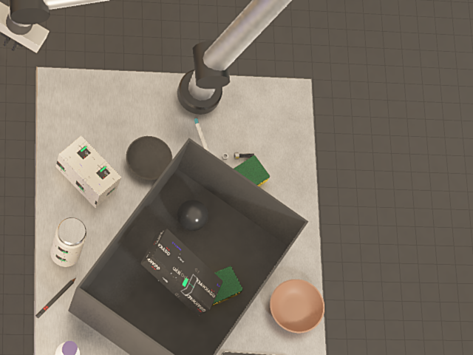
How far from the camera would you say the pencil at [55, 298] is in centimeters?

337

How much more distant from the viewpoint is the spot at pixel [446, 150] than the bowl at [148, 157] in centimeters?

93

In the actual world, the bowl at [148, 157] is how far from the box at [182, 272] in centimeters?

32

